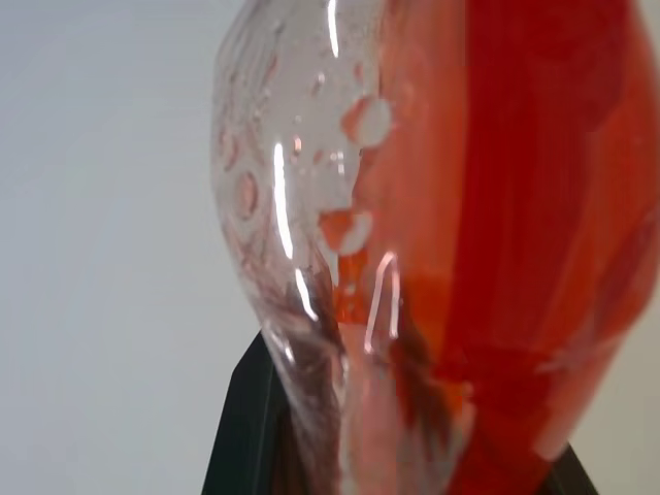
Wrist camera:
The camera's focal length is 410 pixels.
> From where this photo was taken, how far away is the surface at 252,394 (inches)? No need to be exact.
3 in.
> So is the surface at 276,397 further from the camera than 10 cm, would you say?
Nope.
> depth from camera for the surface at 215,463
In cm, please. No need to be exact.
6 cm.
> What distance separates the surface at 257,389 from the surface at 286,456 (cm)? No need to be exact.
1 cm.
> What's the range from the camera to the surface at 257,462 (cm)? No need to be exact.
6 cm.
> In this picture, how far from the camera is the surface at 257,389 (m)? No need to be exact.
0.07 m.
